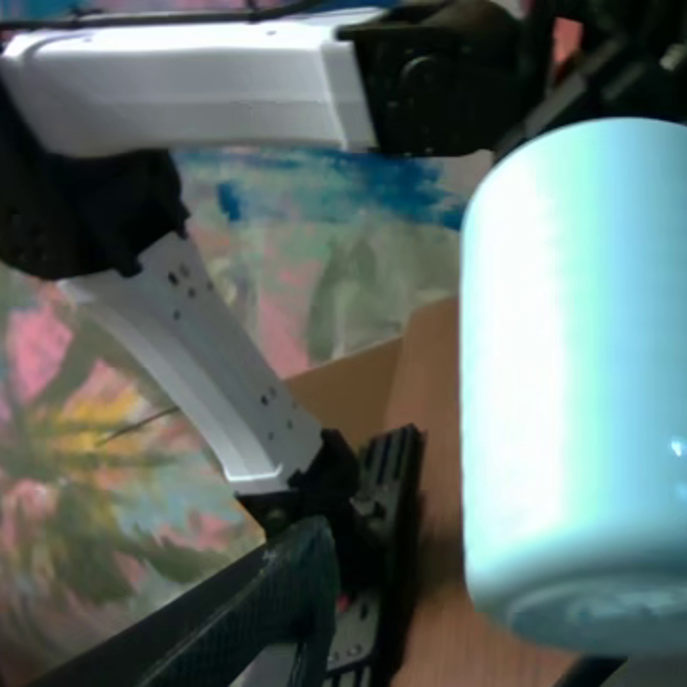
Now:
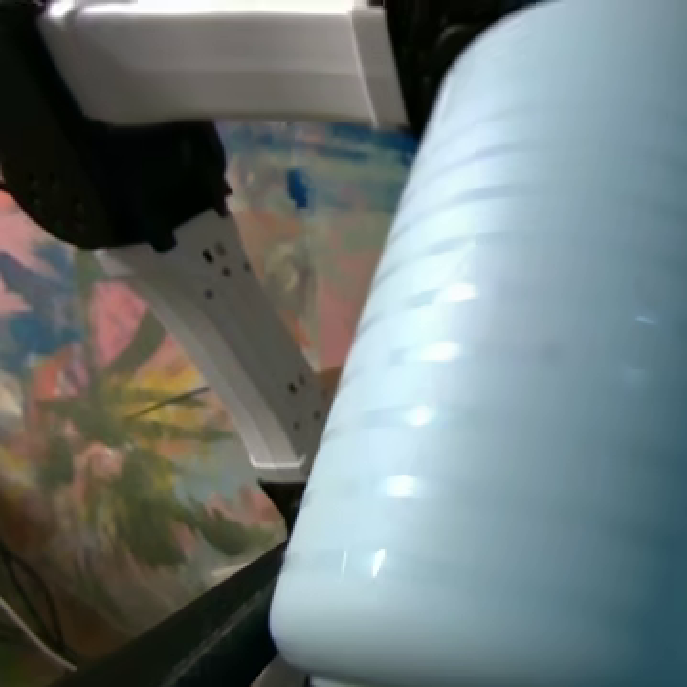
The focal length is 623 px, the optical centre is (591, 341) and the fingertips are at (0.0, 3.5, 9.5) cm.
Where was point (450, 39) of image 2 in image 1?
[415, 68]
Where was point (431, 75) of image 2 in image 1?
[398, 100]
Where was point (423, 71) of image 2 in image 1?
[390, 97]
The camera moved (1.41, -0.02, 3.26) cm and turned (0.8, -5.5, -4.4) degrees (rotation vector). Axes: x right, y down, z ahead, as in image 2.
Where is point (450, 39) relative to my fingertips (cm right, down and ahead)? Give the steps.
Match in image 1: (415, 68)
Lens distortion: small
Without the rotation = (415, 68) rotated by (-0.8, 5.5, 4.4) degrees = (499, 74)
Parallax in x = 499 − 450 = 49 px
Pixels from centre = 499 − 591 = -92 px
Depth = (focal length × move right − pixels from centre × move ahead) ÷ parallax = (623 × 1.41 − (-92) × 3.26) ÷ 49 = (878.43 − (-299.92)) ÷ 49 = 1178.35 ÷ 49 = 24.0 cm
Right of the camera = (x − centre x) × depth ÷ focal length = (450 − 591) × 24.0 ÷ 623 = -5.4 cm
Down from the camera = (y − centre y) × depth ÷ focal length = (39 − 341) × 24.0 ÷ 623 = -11.6 cm
Offset = (right, down, depth) − fingertips = (-5.4, -11.6, 24.0) − (0.0, 3.5, 9.5) = (-5.4, -15.1, 14.5) cm
Is that point where the fingertips would close? no
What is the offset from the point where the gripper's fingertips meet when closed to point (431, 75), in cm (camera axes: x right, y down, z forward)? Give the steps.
Match in image 1: (398, 100)
Lens distortion: small
Without the rotation = (398, 100) rotated by (-0.8, 5.5, 4.4) degrees = (481, 104)
Parallax in x = 481 − 431 = 50 px
Pixels from centre = 481 − 591 = -110 px
Depth = (focal length × move right − pixels from centre × move ahead) ÷ parallax = (623 × 1.41 − (-110) × 3.26) ÷ 50 = (878.43 − (-358.6)) ÷ 50 = 1237.03 ÷ 50 = 24.7 cm
Right of the camera = (x − centre x) × depth ÷ focal length = (431 − 591) × 24.7 ÷ 623 = -6.3 cm
Down from the camera = (y − centre y) × depth ÷ focal length = (75 − 341) × 24.7 ÷ 623 = -10.5 cm
Offset = (right, down, depth) − fingertips = (-6.3, -10.5, 24.7) − (0.0, 3.5, 9.5) = (-6.3, -14.0, 15.2) cm
Is that point where the fingertips would close? no
